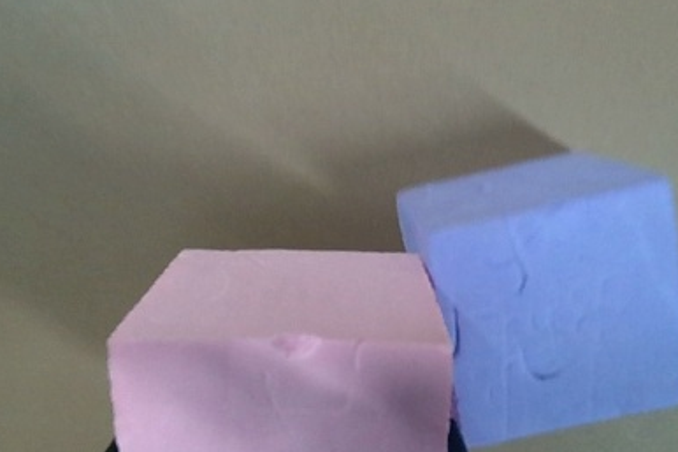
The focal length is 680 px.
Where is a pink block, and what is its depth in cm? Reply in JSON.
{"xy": [281, 379], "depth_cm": 11.9}
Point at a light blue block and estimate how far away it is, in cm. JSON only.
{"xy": [550, 255], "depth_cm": 16.2}
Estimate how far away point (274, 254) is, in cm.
17.2
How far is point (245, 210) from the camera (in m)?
0.217
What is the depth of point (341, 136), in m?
0.214
